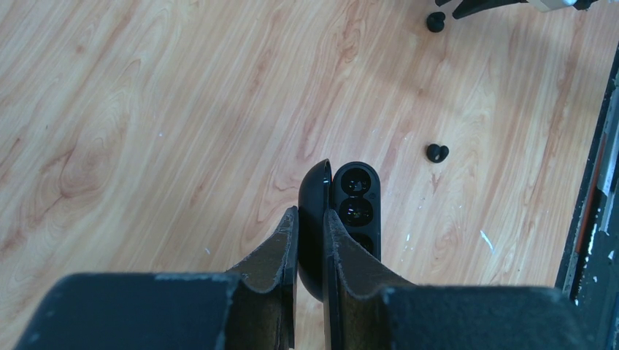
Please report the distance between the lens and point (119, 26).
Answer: 31.8 cm
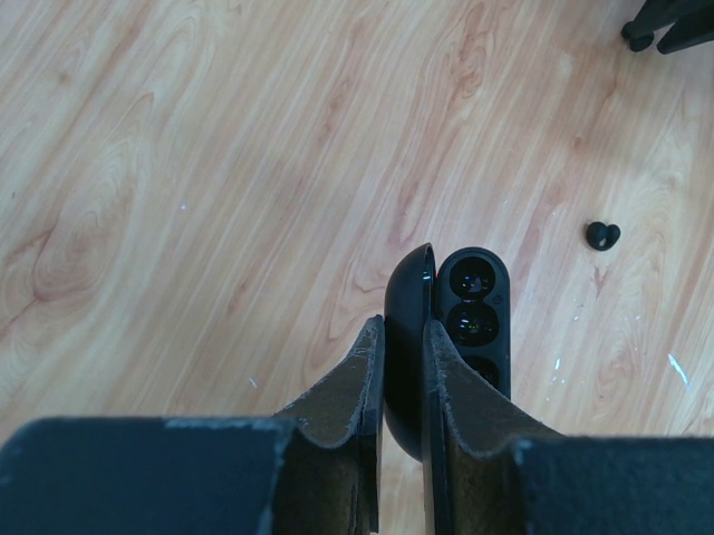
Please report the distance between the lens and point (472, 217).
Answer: 35.5 cm
